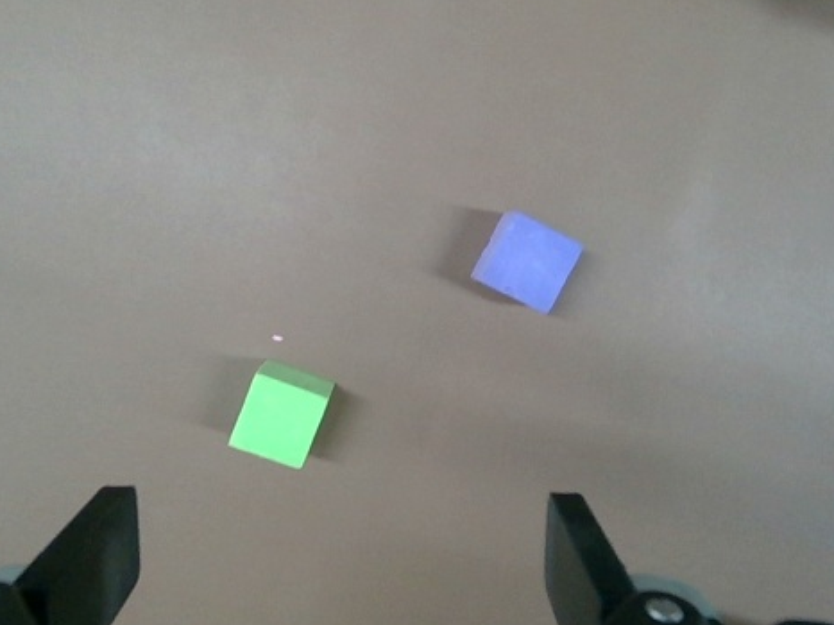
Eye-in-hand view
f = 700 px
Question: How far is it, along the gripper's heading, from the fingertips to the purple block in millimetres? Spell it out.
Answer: three hundred sixty-two millimetres

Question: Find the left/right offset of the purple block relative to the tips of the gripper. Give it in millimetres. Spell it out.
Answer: right by one hundred fifteen millimetres

